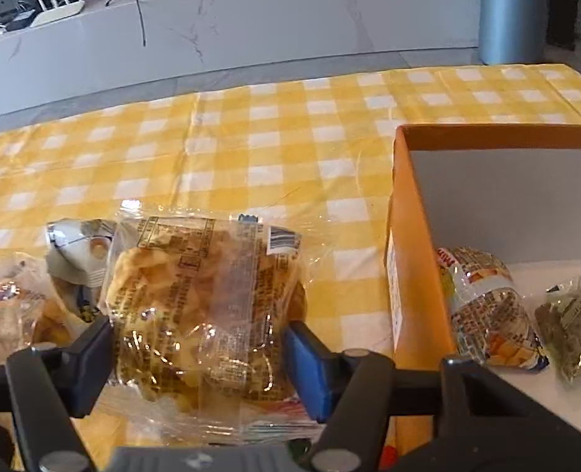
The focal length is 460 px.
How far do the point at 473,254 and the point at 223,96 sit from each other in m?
0.375

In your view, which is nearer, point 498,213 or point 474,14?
point 498,213

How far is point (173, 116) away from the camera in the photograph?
50.3 cm

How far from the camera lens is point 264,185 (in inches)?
15.72

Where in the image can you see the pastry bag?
(203, 298)

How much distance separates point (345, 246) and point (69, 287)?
7.63 inches

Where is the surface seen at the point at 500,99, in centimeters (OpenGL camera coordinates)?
(24.6, 15.0, -47.8)

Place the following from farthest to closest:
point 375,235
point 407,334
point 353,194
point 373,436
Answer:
point 353,194 > point 375,235 > point 407,334 > point 373,436

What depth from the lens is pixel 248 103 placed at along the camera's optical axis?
0.509 meters

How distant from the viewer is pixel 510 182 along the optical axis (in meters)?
0.259

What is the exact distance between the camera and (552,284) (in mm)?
293

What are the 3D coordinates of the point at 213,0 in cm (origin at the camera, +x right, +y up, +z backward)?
(-22.5, 76.2, -135.7)

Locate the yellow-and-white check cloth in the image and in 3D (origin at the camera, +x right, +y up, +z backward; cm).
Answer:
[209, 149], at (-7.8, 8.5, -44.7)

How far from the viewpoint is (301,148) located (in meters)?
0.433

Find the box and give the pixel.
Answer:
(407, 236)

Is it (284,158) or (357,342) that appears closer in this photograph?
(357,342)

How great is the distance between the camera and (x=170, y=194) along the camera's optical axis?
401mm

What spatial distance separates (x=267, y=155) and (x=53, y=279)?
0.236 m

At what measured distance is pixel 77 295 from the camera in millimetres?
256

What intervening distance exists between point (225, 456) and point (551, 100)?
55.8 cm
